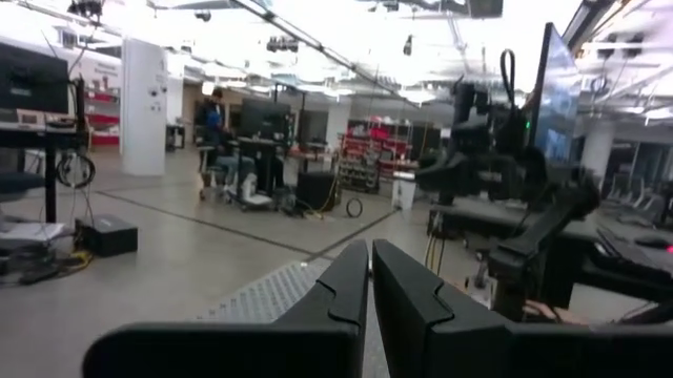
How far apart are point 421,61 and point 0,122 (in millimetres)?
5418

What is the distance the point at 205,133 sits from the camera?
16.191ft

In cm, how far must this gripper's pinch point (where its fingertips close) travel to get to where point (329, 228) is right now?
409.7

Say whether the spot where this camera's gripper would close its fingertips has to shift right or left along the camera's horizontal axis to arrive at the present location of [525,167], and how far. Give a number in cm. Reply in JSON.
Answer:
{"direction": "right", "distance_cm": 30.0}

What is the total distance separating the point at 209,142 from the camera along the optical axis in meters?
4.887

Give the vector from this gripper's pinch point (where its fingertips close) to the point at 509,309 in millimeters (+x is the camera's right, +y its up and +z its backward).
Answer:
(318, -207, -542)

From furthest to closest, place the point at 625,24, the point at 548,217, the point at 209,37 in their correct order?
the point at 209,37, the point at 625,24, the point at 548,217

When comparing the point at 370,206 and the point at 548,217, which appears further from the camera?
the point at 370,206

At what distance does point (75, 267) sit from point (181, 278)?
2.485 feet

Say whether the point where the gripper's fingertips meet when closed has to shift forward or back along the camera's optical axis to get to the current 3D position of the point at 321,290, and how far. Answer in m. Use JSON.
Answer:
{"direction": "back", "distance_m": 0.039}

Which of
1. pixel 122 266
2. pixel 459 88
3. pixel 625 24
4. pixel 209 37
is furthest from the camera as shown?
pixel 209 37

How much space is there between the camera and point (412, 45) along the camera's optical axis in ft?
18.799

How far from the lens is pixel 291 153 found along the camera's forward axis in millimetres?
5172

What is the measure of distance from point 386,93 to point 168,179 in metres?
3.911

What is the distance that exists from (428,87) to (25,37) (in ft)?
18.745

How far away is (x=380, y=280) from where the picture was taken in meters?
0.094

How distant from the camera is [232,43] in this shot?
574.8 cm

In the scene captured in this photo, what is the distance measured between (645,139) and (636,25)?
1.588 meters

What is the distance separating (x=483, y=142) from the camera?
1.712 feet

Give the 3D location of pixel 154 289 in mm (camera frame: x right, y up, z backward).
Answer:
(-1259, -662, -2296)

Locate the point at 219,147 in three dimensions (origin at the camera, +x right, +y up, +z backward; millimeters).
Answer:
(-1650, 611, -4673)

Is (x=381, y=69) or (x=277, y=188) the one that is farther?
(x=381, y=69)

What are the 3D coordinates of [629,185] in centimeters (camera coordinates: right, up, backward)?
(432.4, 9.8, -502.0)

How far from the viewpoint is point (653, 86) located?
485.1 centimetres

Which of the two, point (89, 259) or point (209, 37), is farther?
point (209, 37)

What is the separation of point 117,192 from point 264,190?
1895 millimetres

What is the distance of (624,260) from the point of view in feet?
2.816
